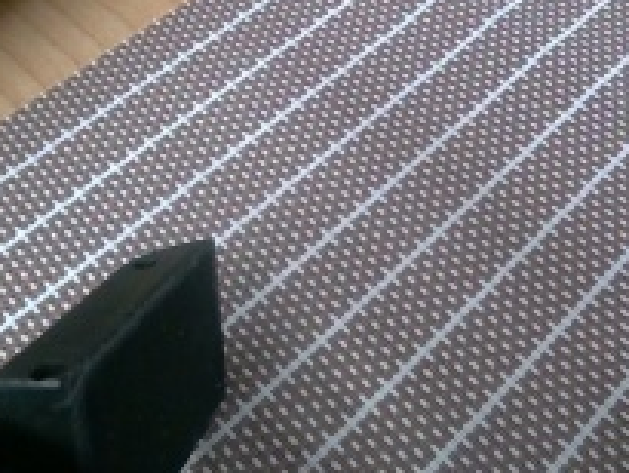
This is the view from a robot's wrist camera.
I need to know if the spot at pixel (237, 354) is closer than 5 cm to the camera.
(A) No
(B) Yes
A
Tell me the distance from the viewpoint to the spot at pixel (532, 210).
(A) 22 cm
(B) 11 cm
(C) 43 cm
B
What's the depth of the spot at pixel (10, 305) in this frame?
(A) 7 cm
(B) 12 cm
B
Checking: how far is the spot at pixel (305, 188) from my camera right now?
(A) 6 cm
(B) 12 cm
B
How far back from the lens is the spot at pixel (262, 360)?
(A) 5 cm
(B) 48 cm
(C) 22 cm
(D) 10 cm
D
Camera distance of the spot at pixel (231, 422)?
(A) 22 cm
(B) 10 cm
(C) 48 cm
B
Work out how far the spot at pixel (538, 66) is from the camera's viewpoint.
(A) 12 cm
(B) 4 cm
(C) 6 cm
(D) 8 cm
A
